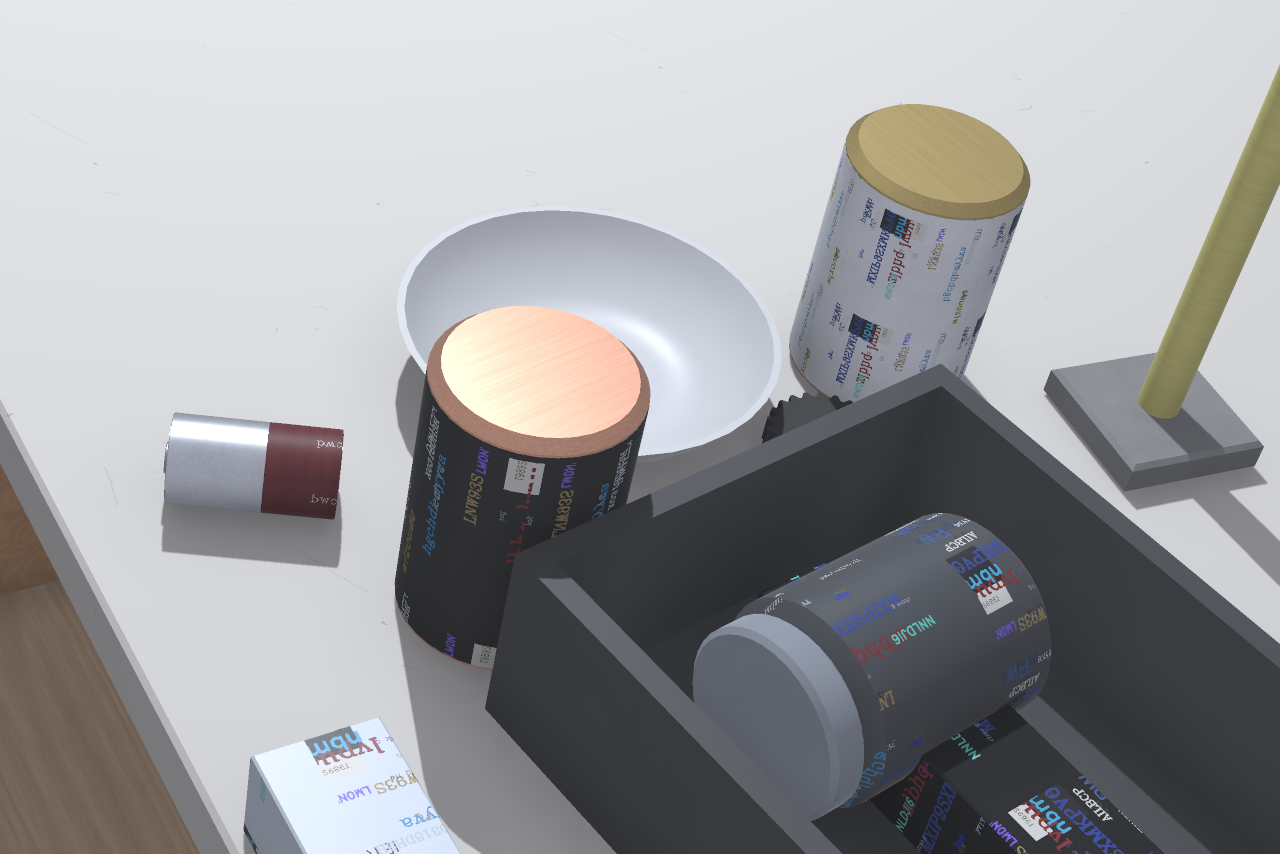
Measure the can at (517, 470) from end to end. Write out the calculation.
Physical span ≈ 12.6 cm
Opposite edges: (471, 665), (556, 309)
Span in the image = √((556 - 471)² + (665 - 309)²) = 366 px
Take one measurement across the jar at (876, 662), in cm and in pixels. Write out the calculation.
Physical span ≈ 6.9 cm
Opposite edges: (820, 567), (928, 750)
Span in the image = √((928 - 820)² + (750 - 567)²) = 212 px
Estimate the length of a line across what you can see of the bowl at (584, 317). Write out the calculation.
Physical span ≈ 15.2 cm
Opposite edges: (422, 249), (769, 394)
Span in the image = √((769 - 422)² + (394 - 249)²) = 376 px
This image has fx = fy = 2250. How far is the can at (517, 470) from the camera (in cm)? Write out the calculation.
Depth = focal length × physical span / span in the image = 2250 × 12.6 / 366 = 77.5 cm
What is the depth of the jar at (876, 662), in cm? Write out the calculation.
Depth = focal length × physical span / span in the image = 2250 × 6.9 / 212 = 73.2 cm
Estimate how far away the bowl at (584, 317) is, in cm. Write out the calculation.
Depth = focal length × physical span / span in the image = 2250 × 15.2 / 376 = 91.0 cm
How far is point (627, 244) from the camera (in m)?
0.940
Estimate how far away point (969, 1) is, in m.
1.196
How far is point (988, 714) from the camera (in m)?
0.750
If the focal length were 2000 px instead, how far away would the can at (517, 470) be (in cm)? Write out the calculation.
Depth = focal length × physical span / span in the image = 2000 × 12.6 / 366 = 68.9 cm
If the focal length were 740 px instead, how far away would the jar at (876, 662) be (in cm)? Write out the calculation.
Depth = focal length × physical span / span in the image = 740 × 6.9 / 212 = 24.1 cm
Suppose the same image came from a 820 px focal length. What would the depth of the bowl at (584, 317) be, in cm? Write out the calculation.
Depth = focal length × physical span / span in the image = 820 × 15.2 / 376 = 33.1 cm
